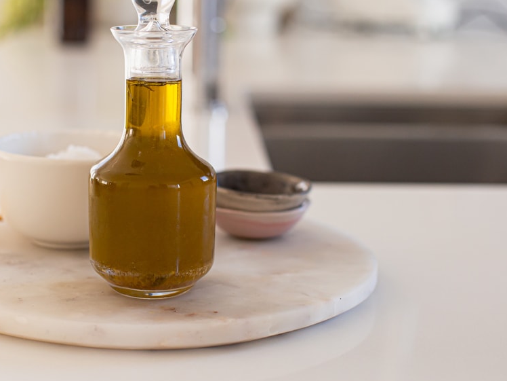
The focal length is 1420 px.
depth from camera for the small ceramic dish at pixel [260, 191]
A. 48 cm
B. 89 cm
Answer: B
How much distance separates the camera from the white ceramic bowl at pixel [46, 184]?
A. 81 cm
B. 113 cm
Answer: A
